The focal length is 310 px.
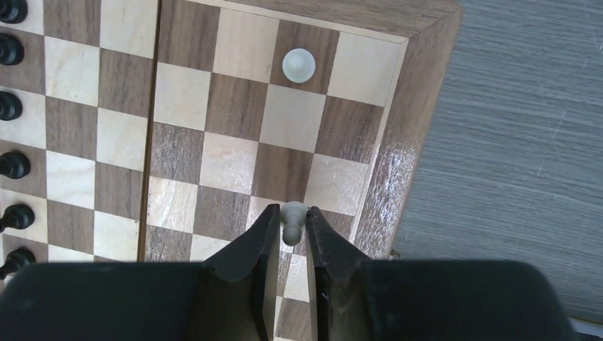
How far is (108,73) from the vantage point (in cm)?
15.9

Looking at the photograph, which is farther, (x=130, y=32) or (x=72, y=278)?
(x=130, y=32)

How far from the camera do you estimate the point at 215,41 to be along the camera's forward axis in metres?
0.152

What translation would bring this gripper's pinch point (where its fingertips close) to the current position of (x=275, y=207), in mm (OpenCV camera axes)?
(-7, -3, -11)

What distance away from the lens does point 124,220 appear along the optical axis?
0.594 ft

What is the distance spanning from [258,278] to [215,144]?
0.111m

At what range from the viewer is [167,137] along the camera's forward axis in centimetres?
16.6

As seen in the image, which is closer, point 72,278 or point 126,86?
point 72,278

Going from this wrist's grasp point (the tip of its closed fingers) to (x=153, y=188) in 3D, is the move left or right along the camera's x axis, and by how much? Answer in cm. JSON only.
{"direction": "left", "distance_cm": 7.9}

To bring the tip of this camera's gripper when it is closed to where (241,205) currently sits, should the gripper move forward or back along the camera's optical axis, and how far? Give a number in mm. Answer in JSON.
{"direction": "forward", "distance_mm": 25}

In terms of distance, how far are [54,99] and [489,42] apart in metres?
0.240

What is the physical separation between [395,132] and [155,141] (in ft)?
0.421

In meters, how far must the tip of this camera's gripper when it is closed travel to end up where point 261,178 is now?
0.031

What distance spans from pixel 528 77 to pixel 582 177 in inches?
2.82

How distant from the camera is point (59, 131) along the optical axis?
0.557 ft

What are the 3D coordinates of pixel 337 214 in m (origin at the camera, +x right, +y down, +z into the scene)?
(0.022, 0.023, 0.173)

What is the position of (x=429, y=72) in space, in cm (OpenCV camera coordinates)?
(6.5, -5.0, 15.1)

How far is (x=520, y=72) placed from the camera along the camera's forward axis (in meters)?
0.170

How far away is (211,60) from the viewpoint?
154 mm

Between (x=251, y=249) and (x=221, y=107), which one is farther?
(x=221, y=107)

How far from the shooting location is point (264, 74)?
0.508 ft

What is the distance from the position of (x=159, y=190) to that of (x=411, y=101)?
0.475 ft

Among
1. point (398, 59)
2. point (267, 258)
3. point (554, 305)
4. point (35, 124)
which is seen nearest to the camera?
point (554, 305)

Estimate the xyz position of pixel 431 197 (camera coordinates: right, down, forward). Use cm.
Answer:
(8.4, 1.4, 19.2)

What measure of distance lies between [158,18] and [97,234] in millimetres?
130

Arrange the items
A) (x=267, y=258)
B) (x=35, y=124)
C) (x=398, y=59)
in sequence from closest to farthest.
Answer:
(x=267, y=258), (x=398, y=59), (x=35, y=124)

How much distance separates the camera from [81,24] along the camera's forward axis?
154 millimetres
